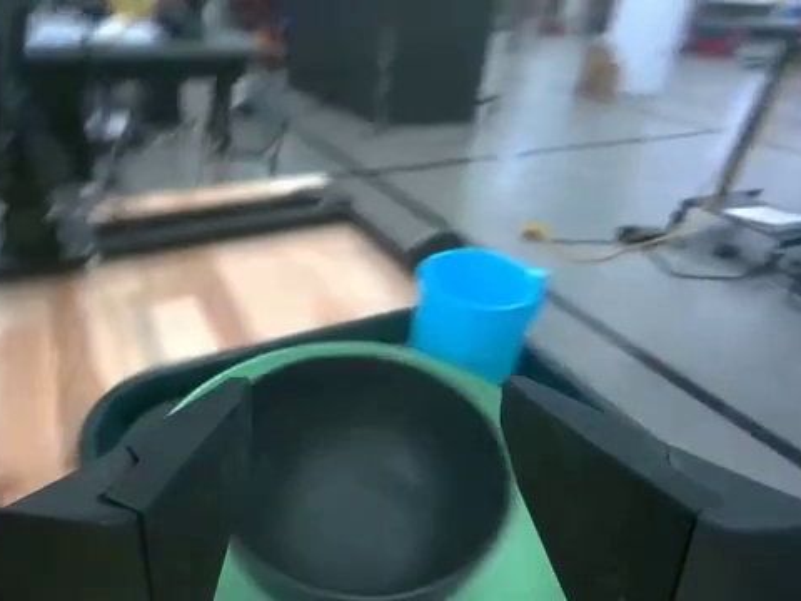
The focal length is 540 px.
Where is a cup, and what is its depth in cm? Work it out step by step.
Location: (478, 309)
Opposite edges: (416, 284), (528, 331)
Apparent size = √((528 − 416)² + (331 − 284)²) = 121 px
Physical size ≈ 8.8 cm
Distance = focal length × physical size ÷ apparent size = 540 × 8.8 ÷ 121 = 39.3 cm
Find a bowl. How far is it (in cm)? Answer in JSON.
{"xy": [366, 451], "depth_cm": 31.7}
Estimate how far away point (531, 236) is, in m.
2.769
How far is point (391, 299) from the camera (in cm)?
55.1
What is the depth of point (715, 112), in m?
4.993
